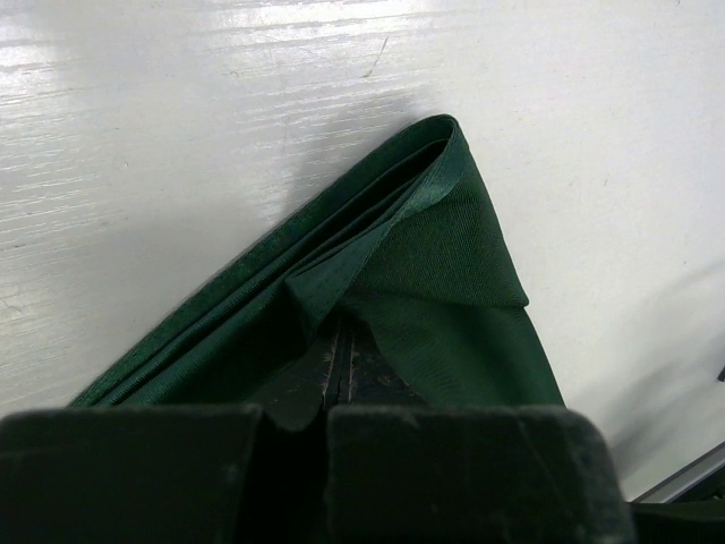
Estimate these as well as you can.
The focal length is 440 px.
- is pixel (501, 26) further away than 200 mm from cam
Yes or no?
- No.
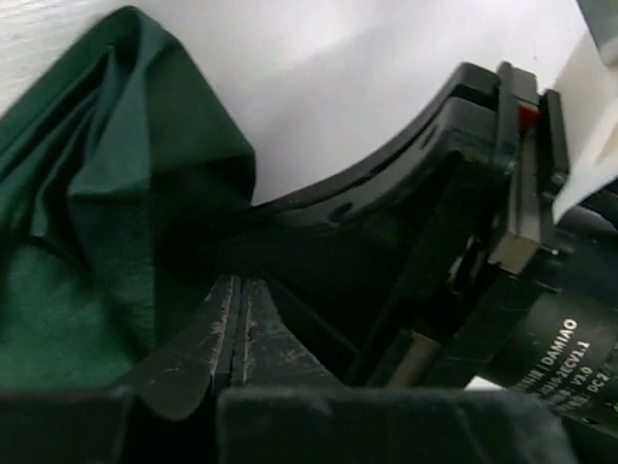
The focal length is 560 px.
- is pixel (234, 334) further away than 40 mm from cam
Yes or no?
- Yes.
